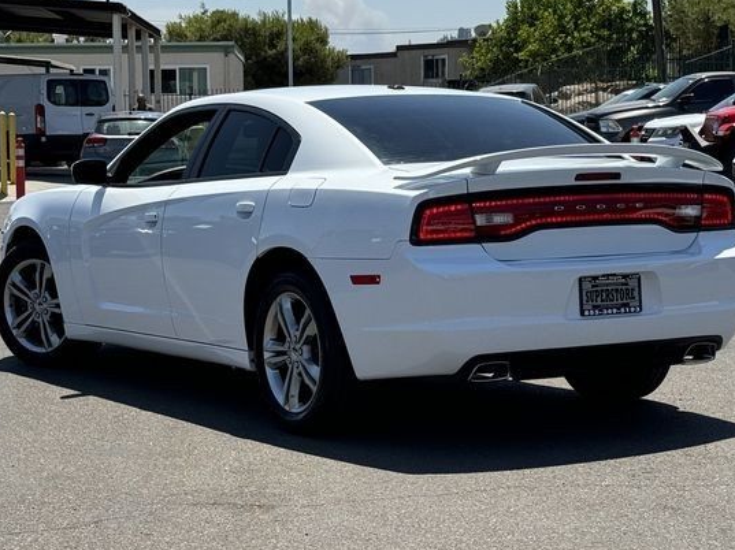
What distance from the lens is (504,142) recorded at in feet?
23.2

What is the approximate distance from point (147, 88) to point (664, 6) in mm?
28918

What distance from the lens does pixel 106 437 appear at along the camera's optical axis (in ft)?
22.6

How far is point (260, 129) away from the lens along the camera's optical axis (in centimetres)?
736

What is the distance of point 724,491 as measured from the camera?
5649mm

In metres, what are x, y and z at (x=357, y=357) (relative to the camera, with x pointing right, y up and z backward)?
(-0.04, -0.34, -6.34)

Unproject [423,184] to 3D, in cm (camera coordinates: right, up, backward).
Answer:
(23, 37, -618)

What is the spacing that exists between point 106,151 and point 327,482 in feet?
74.4

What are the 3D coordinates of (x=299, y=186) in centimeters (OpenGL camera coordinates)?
(-30, 39, -675)

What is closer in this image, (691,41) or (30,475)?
(30,475)

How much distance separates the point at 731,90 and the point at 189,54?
39.9 m

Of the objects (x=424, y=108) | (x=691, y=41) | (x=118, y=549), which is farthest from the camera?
(x=691, y=41)

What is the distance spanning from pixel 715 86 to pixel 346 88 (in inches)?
841

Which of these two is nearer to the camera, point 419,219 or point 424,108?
point 419,219

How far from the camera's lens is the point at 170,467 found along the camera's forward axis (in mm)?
6255

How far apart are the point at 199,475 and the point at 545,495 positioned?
4.60 feet

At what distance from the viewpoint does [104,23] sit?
43.5 metres

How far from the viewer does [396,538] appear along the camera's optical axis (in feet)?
16.7

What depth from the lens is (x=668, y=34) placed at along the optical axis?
63.3 metres

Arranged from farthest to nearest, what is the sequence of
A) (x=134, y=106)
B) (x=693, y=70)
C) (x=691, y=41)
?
(x=691, y=41) → (x=693, y=70) → (x=134, y=106)

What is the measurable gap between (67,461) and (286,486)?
1069mm

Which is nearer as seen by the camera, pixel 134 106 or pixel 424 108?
pixel 424 108

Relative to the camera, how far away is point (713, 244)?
22.0 ft
